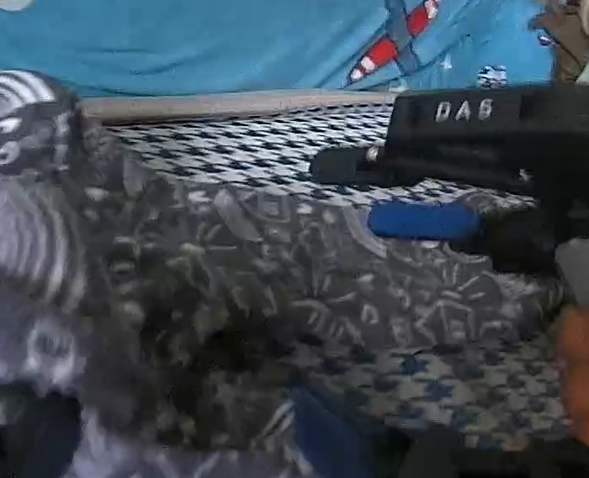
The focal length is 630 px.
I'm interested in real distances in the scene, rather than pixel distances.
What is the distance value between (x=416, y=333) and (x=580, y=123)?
0.19 meters

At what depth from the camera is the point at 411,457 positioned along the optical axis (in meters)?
0.09

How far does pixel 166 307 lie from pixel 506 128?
15.8 cm

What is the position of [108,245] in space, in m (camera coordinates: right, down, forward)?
(-0.087, 0.003, 0.287)

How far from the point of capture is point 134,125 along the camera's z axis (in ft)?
1.47

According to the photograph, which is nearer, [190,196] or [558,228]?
[558,228]

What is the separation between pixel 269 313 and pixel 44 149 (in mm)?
140

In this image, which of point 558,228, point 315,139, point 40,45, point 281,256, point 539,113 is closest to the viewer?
point 539,113

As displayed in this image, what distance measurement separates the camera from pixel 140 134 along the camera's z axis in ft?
1.45

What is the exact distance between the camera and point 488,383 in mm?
346

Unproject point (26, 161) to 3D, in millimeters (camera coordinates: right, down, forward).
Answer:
(-132, -39, 291)

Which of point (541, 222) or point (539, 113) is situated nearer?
point (539, 113)

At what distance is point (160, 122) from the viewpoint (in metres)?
0.47

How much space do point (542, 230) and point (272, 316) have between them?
13.3 centimetres

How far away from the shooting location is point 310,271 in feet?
1.18

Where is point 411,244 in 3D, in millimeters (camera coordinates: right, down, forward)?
(81, 3, 431)

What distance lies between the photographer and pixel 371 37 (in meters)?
0.64

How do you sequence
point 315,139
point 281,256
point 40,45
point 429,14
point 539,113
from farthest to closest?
1. point 429,14
2. point 315,139
3. point 40,45
4. point 281,256
5. point 539,113

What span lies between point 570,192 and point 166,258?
182 millimetres

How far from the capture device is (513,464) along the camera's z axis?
3.50 inches

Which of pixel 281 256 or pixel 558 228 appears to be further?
pixel 281 256

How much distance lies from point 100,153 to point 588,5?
2.204 feet

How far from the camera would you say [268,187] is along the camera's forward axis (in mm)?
434
